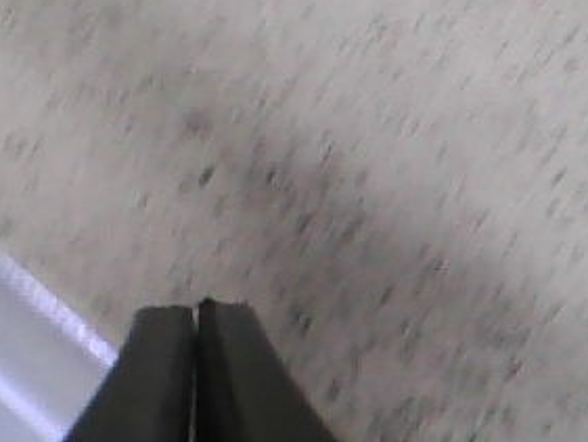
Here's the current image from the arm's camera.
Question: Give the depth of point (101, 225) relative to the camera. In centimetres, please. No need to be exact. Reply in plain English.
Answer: From where the picture was taken, point (101, 225) is about 23 centimetres away.

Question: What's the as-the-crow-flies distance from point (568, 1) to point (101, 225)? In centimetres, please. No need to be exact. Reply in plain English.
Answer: A straight line from point (568, 1) to point (101, 225) would be 13 centimetres long.

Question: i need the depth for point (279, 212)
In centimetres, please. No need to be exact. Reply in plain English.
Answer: Point (279, 212) is at a depth of 23 centimetres.

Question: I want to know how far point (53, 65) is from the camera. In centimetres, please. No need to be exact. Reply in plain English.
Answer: The camera sees point (53, 65) at a depth of 24 centimetres.

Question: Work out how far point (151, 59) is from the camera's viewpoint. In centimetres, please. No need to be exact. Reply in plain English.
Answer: From the lens, point (151, 59) is about 24 centimetres away.

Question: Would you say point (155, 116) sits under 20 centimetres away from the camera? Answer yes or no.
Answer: No.

